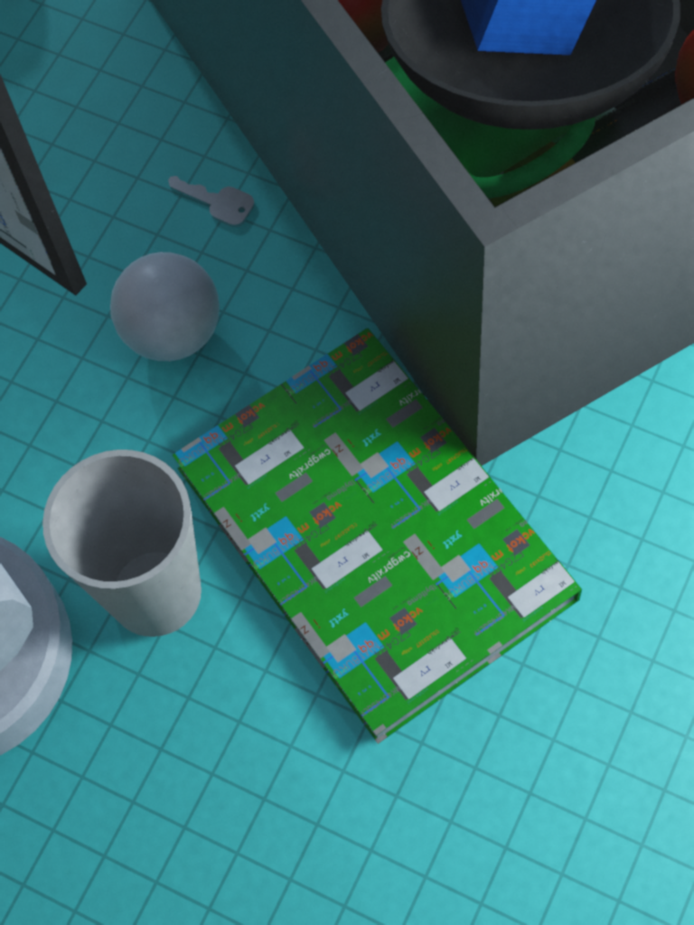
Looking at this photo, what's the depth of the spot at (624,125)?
81.9 cm
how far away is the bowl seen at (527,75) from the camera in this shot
74.9 cm
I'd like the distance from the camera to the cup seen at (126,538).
79.5 cm
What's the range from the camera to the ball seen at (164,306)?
81.4 cm
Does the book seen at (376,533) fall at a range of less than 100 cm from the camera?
Yes
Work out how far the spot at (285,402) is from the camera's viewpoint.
82.8 cm
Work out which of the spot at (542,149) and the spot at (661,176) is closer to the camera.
The spot at (661,176)
